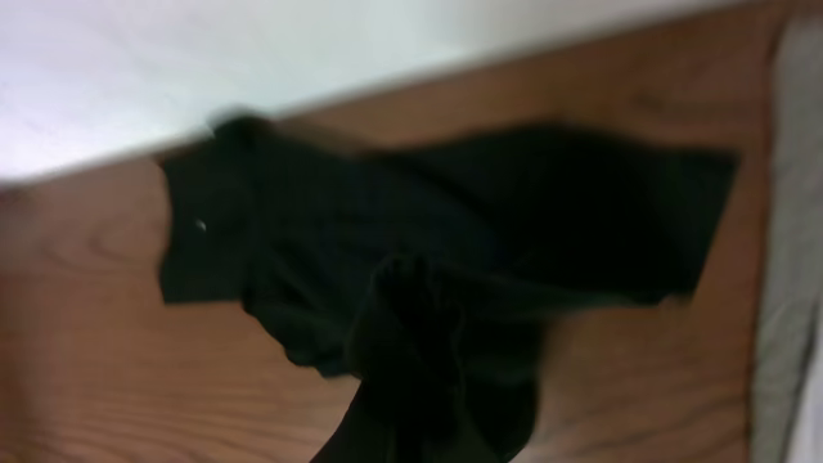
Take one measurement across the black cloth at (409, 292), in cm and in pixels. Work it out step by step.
Physical span ≈ 48.5 cm
Edge pixels: (162, 286), (659, 299)
Span in pixels = √((659 − 162)² + (299 − 286)²) = 497 px
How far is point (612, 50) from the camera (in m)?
0.351
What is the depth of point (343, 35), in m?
0.337
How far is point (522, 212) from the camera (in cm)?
35.3
